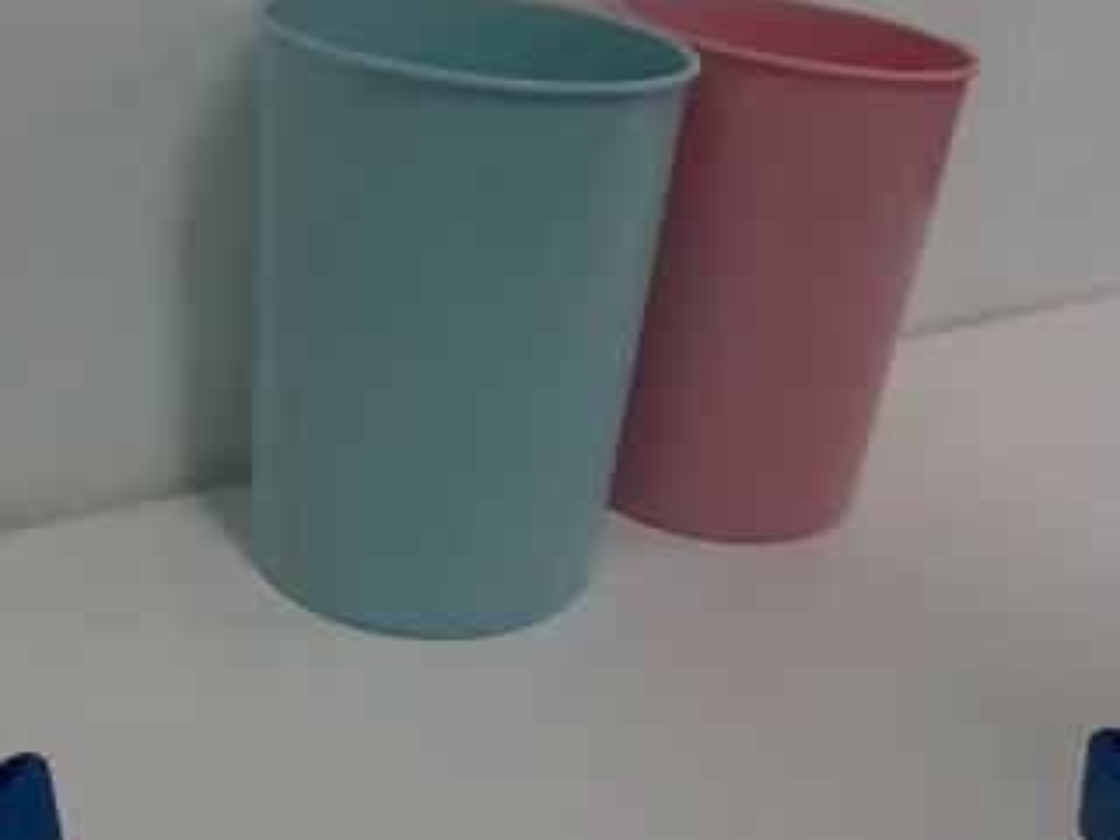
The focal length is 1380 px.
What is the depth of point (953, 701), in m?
0.548
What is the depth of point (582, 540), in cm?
56.4
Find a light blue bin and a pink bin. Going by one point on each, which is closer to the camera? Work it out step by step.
Light blue bin: at (453, 320), depth ≈ 48.2 cm
Pink bin: at (789, 271), depth ≈ 57.9 cm
Compare the depths: 48.2 < 57.9
Answer: light blue bin
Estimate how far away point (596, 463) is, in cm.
55.1
